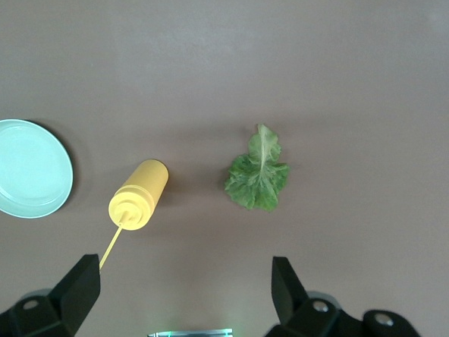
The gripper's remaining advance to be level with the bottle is 25 cm.
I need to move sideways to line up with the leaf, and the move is 11 cm to the right.
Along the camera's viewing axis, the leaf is 55 cm out.
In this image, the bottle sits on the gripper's left.
